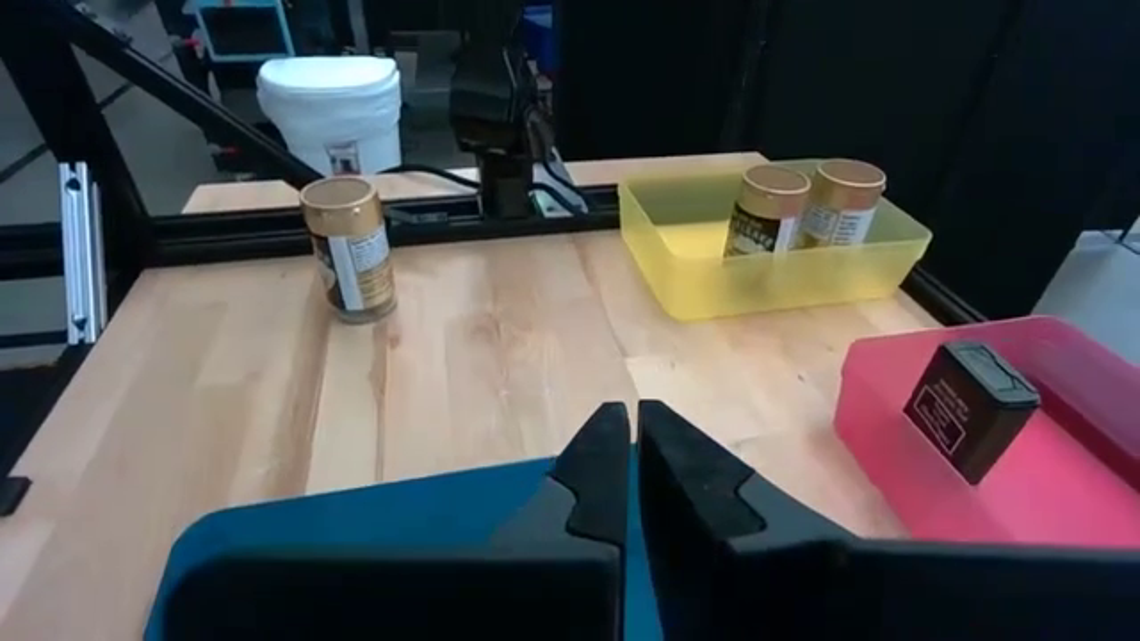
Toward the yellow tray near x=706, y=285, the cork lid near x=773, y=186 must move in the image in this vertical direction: down.
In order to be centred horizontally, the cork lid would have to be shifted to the left.
